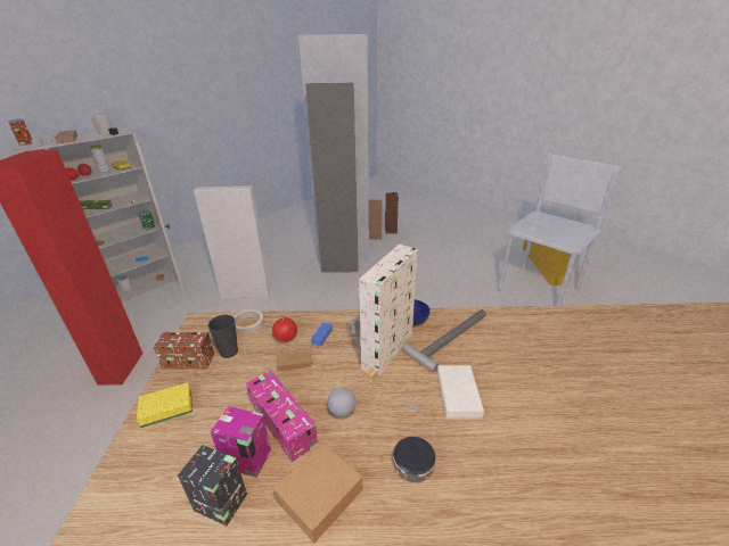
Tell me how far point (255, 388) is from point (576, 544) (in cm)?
69.0

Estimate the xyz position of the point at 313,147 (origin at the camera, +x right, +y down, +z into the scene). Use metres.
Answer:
(-0.314, -0.780, 2.427)

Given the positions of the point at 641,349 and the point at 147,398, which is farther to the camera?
the point at 641,349

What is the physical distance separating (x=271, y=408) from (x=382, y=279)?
0.373 m

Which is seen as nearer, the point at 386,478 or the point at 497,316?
the point at 386,478

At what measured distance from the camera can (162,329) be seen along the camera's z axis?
238.0 cm

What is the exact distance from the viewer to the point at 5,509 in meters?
1.488

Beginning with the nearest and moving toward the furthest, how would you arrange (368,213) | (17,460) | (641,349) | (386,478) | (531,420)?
(386,478) → (531,420) → (641,349) → (17,460) → (368,213)

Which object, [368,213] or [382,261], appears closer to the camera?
[382,261]

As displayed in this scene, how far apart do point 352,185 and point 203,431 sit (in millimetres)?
1938

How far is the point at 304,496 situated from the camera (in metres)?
0.714

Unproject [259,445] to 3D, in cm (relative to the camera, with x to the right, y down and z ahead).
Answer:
(-21.1, 34.5, 78.3)

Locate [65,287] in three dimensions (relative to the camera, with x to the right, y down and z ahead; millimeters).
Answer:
(-1286, 61, 1684)

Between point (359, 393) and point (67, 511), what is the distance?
135.7 cm

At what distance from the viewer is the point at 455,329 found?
3.735ft

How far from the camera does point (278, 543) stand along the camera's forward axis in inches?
27.21

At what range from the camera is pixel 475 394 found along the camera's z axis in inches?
36.85

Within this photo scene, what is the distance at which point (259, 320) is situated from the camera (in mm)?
1188

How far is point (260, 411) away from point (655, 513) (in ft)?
2.642

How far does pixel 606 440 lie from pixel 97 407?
2.107 meters

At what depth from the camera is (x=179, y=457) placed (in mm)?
832

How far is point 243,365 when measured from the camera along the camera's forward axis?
1.060m

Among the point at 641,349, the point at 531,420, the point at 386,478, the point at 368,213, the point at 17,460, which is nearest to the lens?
the point at 386,478
